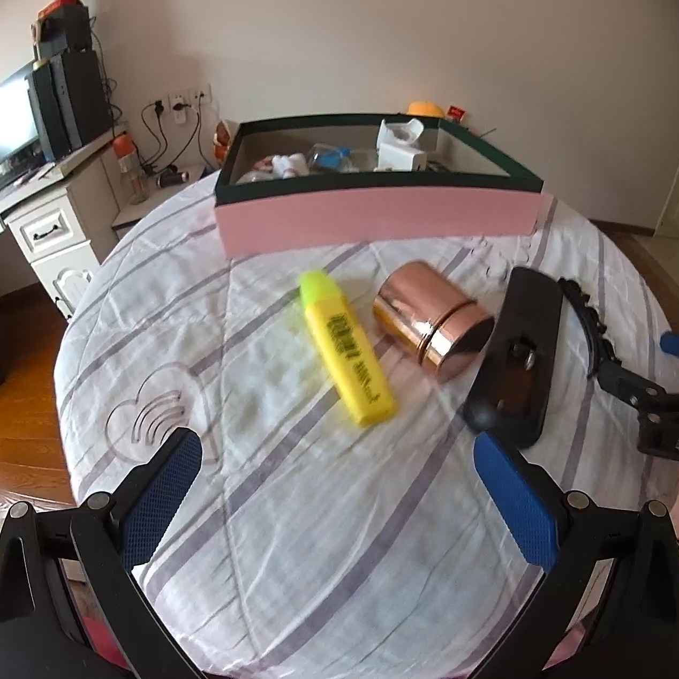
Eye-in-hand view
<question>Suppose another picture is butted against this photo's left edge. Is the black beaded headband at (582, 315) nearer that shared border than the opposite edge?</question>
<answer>No.</answer>
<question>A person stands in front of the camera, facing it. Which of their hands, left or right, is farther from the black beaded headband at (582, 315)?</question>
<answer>Right.</answer>
